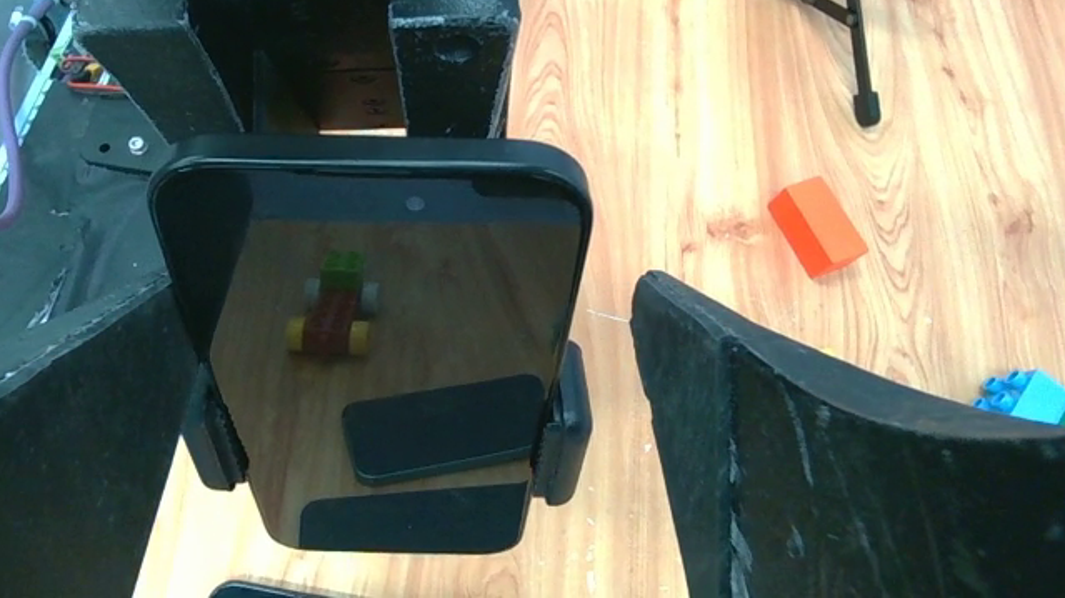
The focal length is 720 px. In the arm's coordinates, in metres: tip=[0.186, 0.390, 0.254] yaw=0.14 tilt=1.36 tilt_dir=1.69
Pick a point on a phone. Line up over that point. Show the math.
Phone: at (377, 255)
Where the gripper would land: (417, 280)
Error right in the picture ≈ -0.008 m
Error up in the picture ≈ -0.007 m (measured in the arm's xy plane; from this camera angle, the point appears above the landing spot)
Picture right, in the arm's axes = (cos(yaw), sin(yaw)) = (cos(0.14), sin(0.14)) = (0.990, 0.140)
Picture up, in the arm's axes = (-sin(yaw), cos(yaw)) = (-0.140, 0.990)
Move = error right × picture right + error up × picture up = -0.008 × (0.990, 0.140) + (-0.007) × (-0.140, 0.990) = (-0.007, -0.008) m
New position = tip + move = (0.186, 0.390) + (-0.007, -0.008) = (0.179, 0.382) m
Length of the move = √((-0.007)² + (-0.008)²) = 0.011 m
Lined up to begin with (within 0.02 m)? 0.011 < 0.02, so yes
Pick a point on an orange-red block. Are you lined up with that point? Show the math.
Orange-red block: at (824, 239)
Where the gripper would land: (417, 280)
Error right in the picture ≈ 0.233 m
Error up in the picture ≈ 0.108 m
Picture right, in the arm's axes = (cos(yaw), sin(yaw)) = (cos(0.14), sin(0.14)) = (0.990, 0.140)
Picture up, in the arm's axes = (-sin(yaw), cos(yaw)) = (-0.140, 0.990)
Move = error right × picture right + error up × picture up = 0.233 × (0.990, 0.140) + 0.108 × (-0.140, 0.990) = (0.216, 0.140) m
New position = tip + move = (0.186, 0.390) + (0.216, 0.140) = (0.402, 0.530) m
Length of the move = √(0.216² + 0.140²) = 0.257 m
Lined up (within 0.02 m)? 0.257 ≥ 0.02, so no
